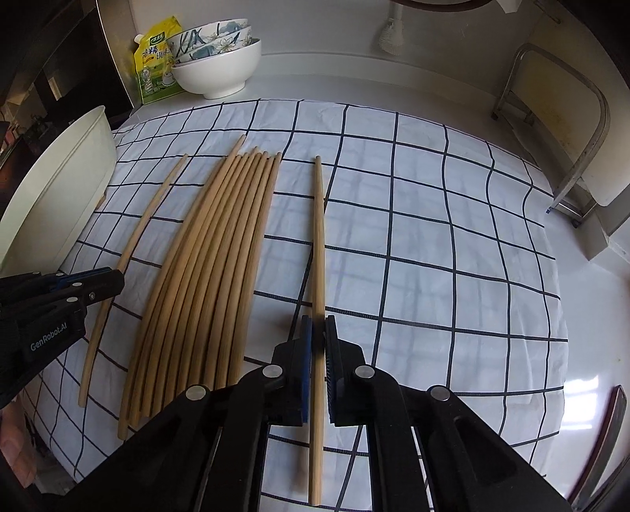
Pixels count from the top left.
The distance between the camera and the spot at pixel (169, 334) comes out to 12.3 centimetres.
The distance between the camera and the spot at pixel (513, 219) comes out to 16.3 centimetres.
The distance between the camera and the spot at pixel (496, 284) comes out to 13.6 centimetres.
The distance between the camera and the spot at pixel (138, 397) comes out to 10.3 centimetres.
